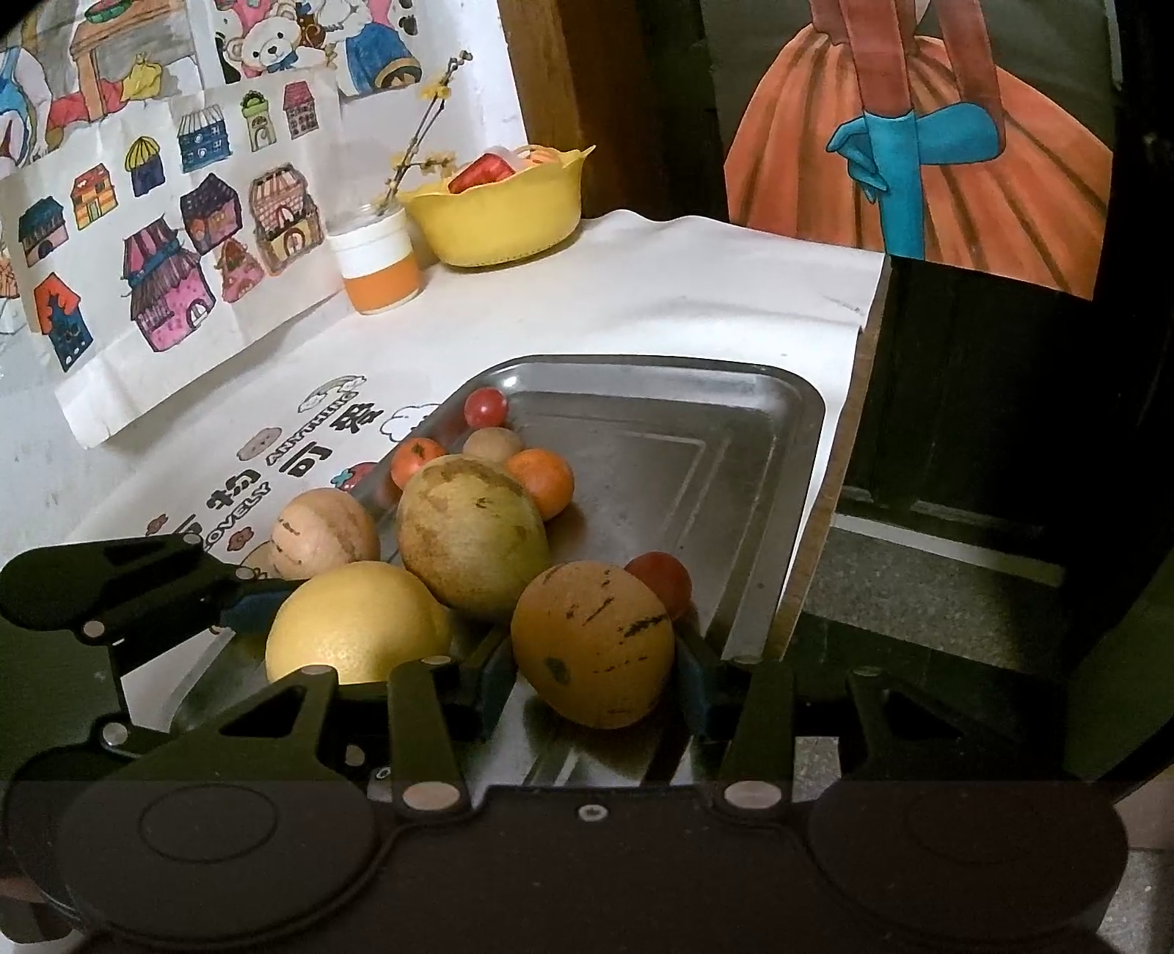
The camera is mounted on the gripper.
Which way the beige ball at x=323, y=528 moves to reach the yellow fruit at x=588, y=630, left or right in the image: right.
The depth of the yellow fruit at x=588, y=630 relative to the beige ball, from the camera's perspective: closer.
